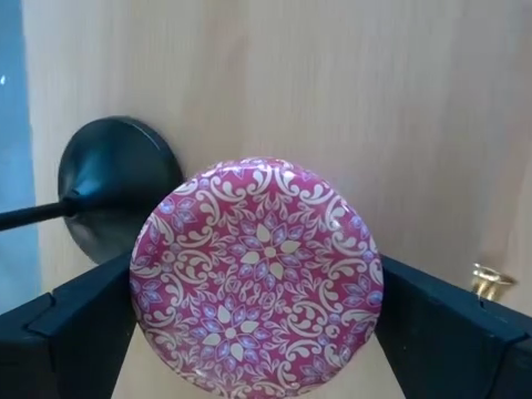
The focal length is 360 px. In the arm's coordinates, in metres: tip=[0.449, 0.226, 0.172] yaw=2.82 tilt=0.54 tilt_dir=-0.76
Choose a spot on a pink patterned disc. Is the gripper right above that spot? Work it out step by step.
Pink patterned disc: at (256, 284)
Where the gripper would land: (250, 265)
Error right in the picture ≈ 0.011 m
Error up in the picture ≈ 0.003 m
Picture right, in the arm's axes = (cos(yaw), sin(yaw)) = (cos(2.82), sin(2.82)) = (-0.949, 0.316)
Picture up, in the arm's axes = (-sin(yaw), cos(yaw)) = (-0.316, -0.949)
Move = error right * picture right + error up * picture up = 0.011 * (-0.949, 0.316) + 0.003 * (-0.316, -0.949) = (-0.011, 0.001) m
Target = tip + move = (0.449, 0.226) + (-0.011, 0.001) = (0.438, 0.227) m
Distance to move = sqrt((-0.011)^2 + 0.001^2) = 0.011 m
Lined up (within 0.02 m)? 0.011 < 0.02, so yes
